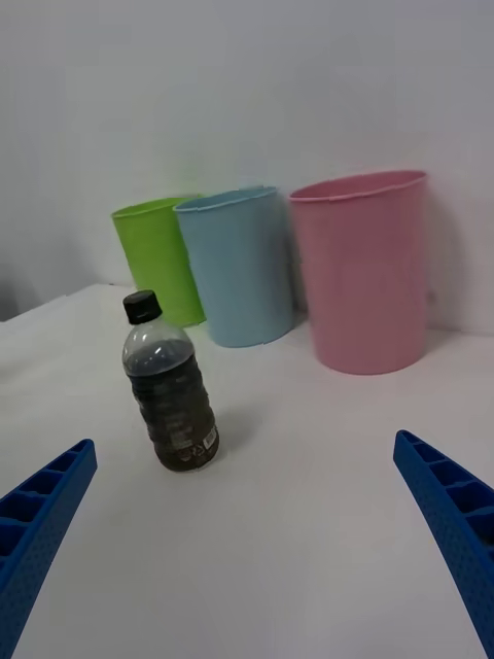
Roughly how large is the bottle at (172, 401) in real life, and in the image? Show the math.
Real span ≈ 18.3 cm
Edge pixels: (137, 293), (195, 468)
Apparent span = √((195 - 137)² + (468 - 293)²) = 184 px
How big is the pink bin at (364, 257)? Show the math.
Real span ≈ 26.4 cm
Edge pixels: (357, 176), (383, 372)
Apparent span = √((383 - 357)² + (372 - 176)²) = 198 px
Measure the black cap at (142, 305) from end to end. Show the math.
Real span ≈ 2.8 cm
Edge pixels: (126, 311), (157, 301)
Apparent span = √((157 - 126)² + (311 - 301)²) = 33 px
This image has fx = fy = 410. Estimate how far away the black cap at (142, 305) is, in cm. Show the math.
Depth = focal length · real span / apparent span = 410 · 2.8 / 33 = 34.8 cm
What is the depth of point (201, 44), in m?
0.628
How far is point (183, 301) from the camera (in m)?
0.752
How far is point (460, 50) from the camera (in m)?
0.430
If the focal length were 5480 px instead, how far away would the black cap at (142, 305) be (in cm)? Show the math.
Depth = focal length · real span / apparent span = 5480 · 2.8 / 33 = 465.0 cm
